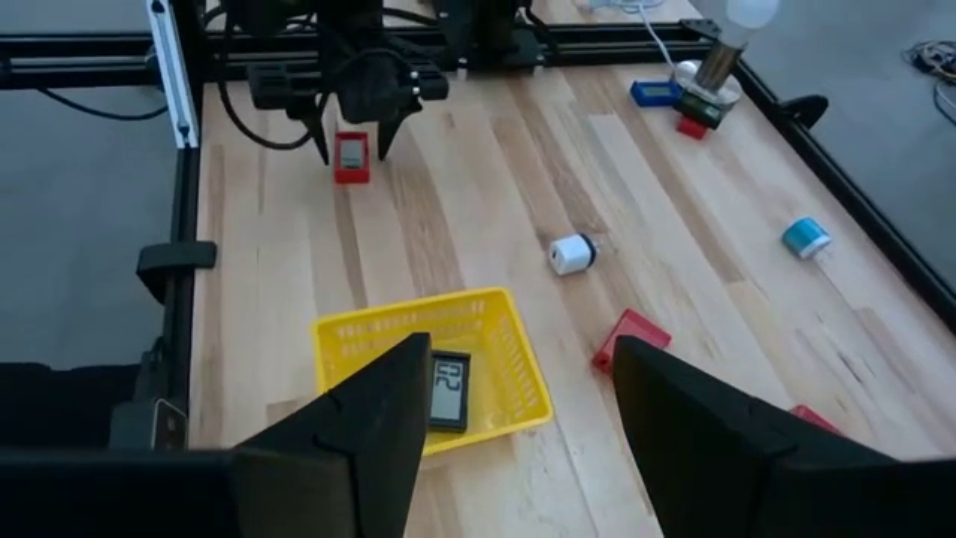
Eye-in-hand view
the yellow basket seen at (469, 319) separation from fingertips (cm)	29
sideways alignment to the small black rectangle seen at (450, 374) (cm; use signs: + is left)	+3
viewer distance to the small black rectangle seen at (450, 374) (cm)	38
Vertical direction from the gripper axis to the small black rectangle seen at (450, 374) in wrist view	down
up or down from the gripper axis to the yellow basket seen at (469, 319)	down
